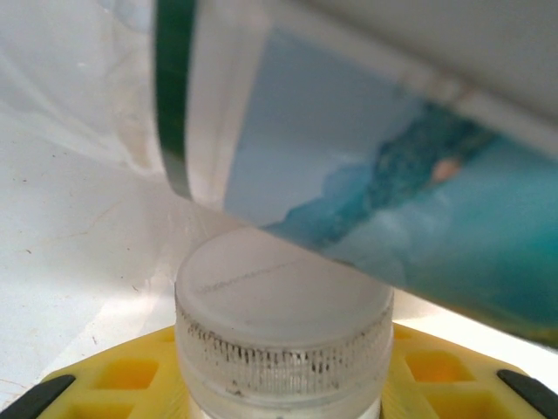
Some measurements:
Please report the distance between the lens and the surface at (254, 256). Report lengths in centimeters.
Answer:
Approx. 7.1 cm.
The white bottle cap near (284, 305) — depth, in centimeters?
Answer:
Approx. 5.8 cm.
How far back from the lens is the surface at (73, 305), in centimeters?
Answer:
Approx. 10.8 cm.
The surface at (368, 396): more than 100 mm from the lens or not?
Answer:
No.
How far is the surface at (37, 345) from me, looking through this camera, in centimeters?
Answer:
Approx. 11.9 cm.
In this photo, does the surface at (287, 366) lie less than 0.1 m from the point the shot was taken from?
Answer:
Yes.
